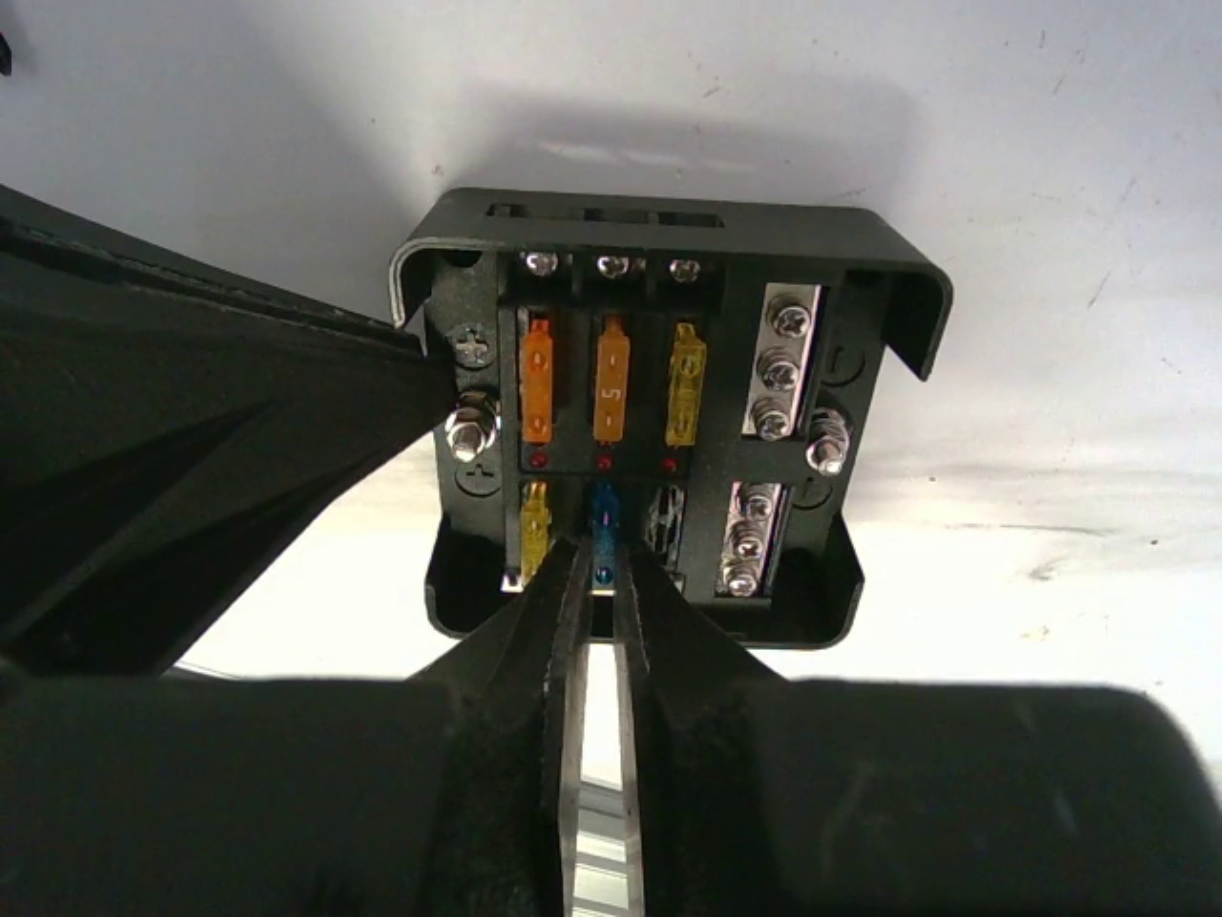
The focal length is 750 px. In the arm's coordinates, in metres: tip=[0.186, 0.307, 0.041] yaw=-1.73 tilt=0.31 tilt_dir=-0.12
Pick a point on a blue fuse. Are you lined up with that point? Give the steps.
Blue fuse: pixel (604, 524)
Where the gripper would land: (588, 548)
Gap right in the picture ~ 0.003 m
Gap up in the picture ~ 0.005 m
Picture right, in the arm's axes = (cos(yaw), sin(yaw)) = (cos(-1.73), sin(-1.73)) = (-0.159, -0.987)
Picture up, in the arm's axes = (-sin(yaw), cos(yaw)) = (0.987, -0.159)
Move = gap right * picture right + gap up * picture up = 0.003 * (-0.159, -0.987) + 0.005 * (0.987, -0.159) = (0.004, -0.004) m
Target = tip + move = (0.186, 0.307) + (0.004, -0.004) = (0.190, 0.303) m
Distance to move = sqrt(0.004**2 + (-0.004)**2) = 0.006 m
Lined up (within 0.02 m)? 0.006 < 0.02, so yes
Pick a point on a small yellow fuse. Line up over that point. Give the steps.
Small yellow fuse: pixel (690, 352)
Where the gripper would land: (588, 548)
Gap right in the picture ~ 0.019 m
Gap up in the picture ~ 0.042 m
Picture right, in the arm's axes = (cos(yaw), sin(yaw)) = (cos(-1.73), sin(-1.73)) = (-0.159, -0.987)
Picture up, in the arm's axes = (-sin(yaw), cos(yaw)) = (0.987, -0.159)
Move = gap right * picture right + gap up * picture up = 0.019 * (-0.159, -0.987) + 0.042 * (0.987, -0.159) = (0.038, -0.025) m
Target = tip + move = (0.186, 0.307) + (0.038, -0.025) = (0.224, 0.282) m
Distance to move = sqrt(0.038**2 + (-0.025)**2) = 0.045 m
Lined up before moving (within 0.02 m)? 0.045 >= 0.02, so no
